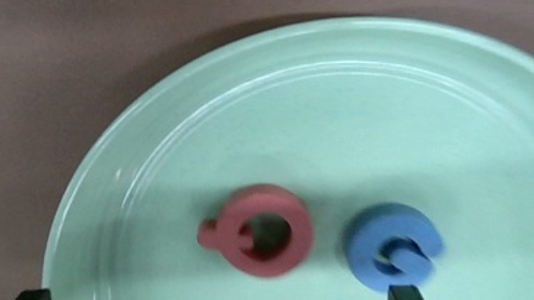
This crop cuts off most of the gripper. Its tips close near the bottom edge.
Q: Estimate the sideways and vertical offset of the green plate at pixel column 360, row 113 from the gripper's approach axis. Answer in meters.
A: Right: 0.044m, then up: 0.050m
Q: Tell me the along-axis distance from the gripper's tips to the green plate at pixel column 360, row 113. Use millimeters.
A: About 24mm
